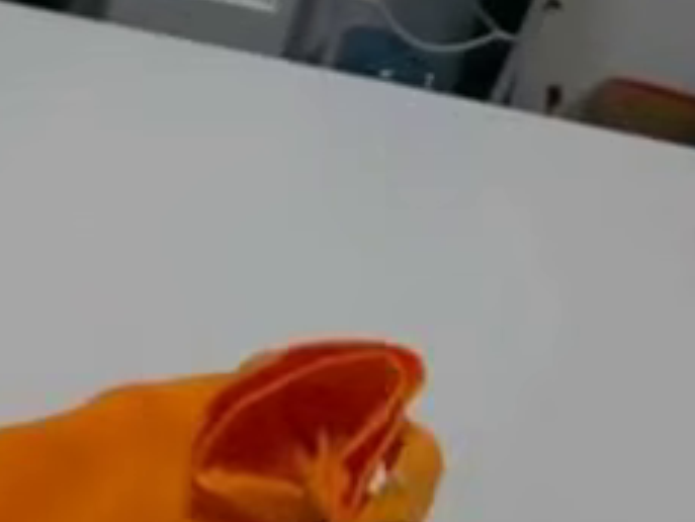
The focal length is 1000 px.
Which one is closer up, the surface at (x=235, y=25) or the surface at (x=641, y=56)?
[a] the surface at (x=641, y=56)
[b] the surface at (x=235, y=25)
b
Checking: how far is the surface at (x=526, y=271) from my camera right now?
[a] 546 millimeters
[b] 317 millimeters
a
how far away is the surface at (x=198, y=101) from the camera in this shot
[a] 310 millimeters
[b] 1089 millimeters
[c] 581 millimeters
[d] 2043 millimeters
c
